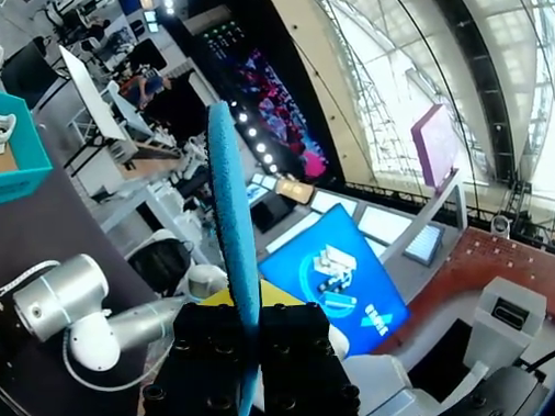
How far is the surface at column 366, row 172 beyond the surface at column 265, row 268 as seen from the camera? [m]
Depth difference is 4.65 m.
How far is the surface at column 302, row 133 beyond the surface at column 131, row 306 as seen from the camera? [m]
Depth difference is 5.53 m.
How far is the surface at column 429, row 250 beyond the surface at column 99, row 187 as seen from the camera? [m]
Depth difference is 0.41 m.
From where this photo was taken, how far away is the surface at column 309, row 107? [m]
The surface at column 309, row 107 sits about 5.93 m away.
